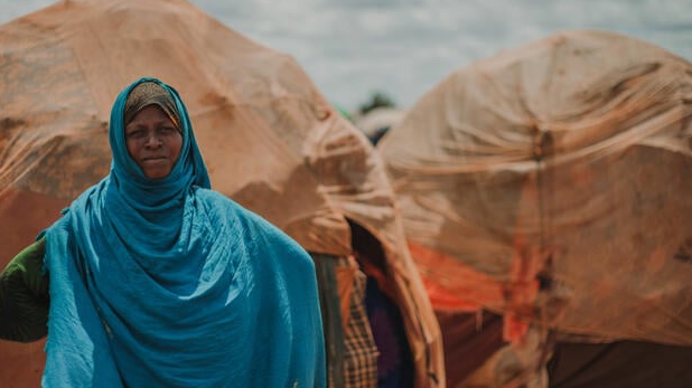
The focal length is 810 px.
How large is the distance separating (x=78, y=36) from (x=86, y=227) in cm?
174

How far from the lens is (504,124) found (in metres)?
5.38

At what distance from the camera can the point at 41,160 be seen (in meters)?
3.18

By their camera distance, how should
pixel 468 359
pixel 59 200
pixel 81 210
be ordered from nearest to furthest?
pixel 81 210, pixel 59 200, pixel 468 359

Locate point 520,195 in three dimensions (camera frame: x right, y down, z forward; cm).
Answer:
(112, 1, 522)

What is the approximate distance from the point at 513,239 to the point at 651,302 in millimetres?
925

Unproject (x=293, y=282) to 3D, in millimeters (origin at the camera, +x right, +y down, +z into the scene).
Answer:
(-145, 246, 2246)

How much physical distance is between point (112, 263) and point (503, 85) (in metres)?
4.04

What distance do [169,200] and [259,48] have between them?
1954 mm

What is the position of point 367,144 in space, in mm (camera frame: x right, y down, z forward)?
(108, -243, 3981)

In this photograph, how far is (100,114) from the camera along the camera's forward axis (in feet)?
10.8

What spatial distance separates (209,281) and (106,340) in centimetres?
29

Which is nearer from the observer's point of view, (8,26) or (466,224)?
(8,26)

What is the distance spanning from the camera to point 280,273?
2228 mm

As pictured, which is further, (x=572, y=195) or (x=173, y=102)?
(x=572, y=195)

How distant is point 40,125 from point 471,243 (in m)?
2.96

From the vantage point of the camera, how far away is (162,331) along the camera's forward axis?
2.06m

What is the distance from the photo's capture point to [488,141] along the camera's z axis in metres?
5.38

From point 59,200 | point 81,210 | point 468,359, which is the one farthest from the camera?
point 468,359

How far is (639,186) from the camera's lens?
5078 mm

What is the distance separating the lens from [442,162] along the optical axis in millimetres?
5501

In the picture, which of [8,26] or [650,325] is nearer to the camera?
[8,26]

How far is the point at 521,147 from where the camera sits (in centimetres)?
527
